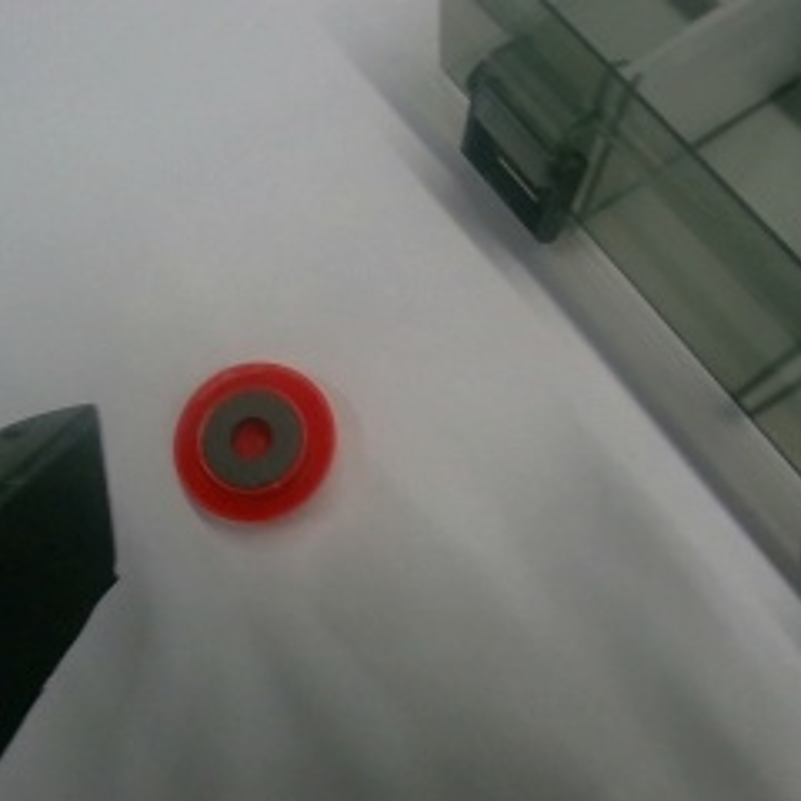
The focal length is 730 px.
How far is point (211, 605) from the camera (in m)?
0.128
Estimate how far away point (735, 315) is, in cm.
11.3
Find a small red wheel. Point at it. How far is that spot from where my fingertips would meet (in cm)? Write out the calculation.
Where the fingertips would meet: at (443, 442), depth ≈ 11.2 cm
Small red wheel: at (255, 438), depth ≈ 13.0 cm
Forward = object depth - fingertip depth = 13.0 - 11.2 = 1.8 cm
Right of the fingertips ≈ -3.2 cm
Down from the fingertips ≈ 0.0 cm
Distance = √(forward² + right² + down²) = √(1.8² + (-3.2)² + 0.0²) = 3.7 cm
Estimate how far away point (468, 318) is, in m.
0.142
